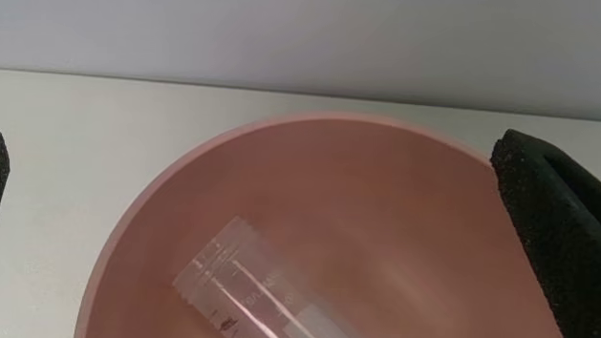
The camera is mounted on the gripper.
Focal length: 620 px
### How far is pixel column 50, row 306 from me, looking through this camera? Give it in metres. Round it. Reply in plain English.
Pixel column 50, row 306 sits 0.21 m from the camera.

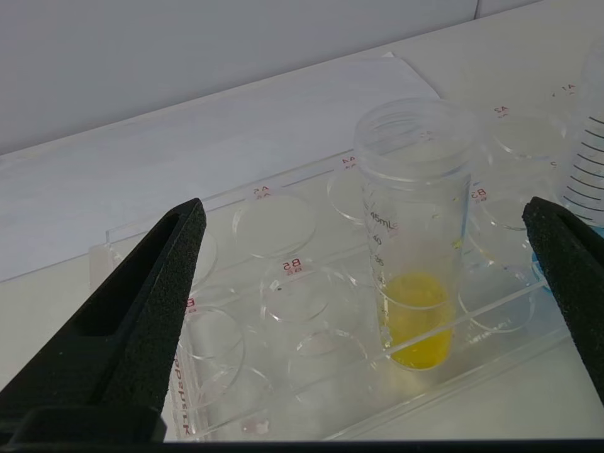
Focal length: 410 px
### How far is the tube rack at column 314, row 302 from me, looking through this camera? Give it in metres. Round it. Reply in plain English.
The tube rack at column 314, row 302 sits 0.20 m from the camera.

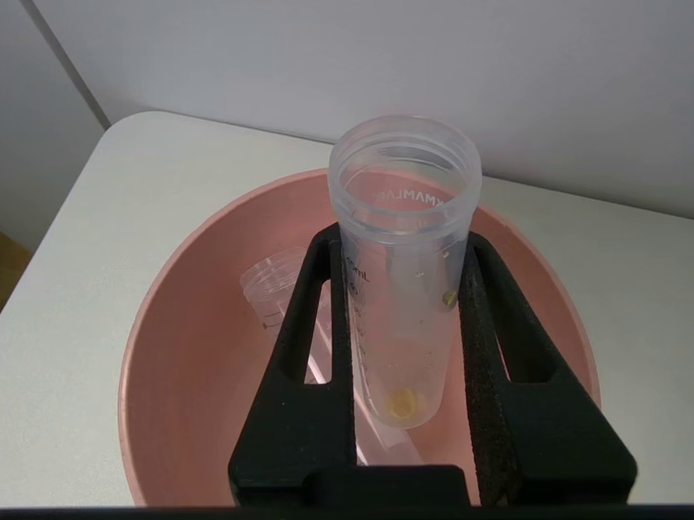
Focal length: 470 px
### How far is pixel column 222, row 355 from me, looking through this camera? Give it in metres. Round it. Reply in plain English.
Pixel column 222, row 355 sits 0.19 m from the camera.

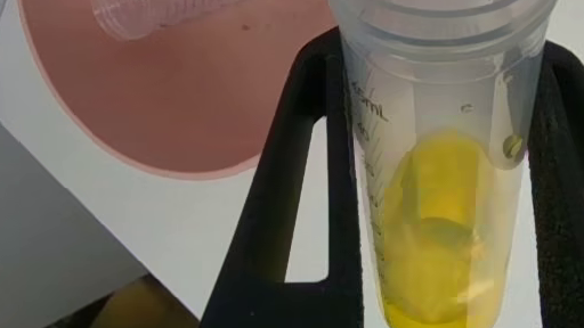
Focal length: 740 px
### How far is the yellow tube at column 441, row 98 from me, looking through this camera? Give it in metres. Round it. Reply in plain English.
The yellow tube at column 441, row 98 sits 0.11 m from the camera.

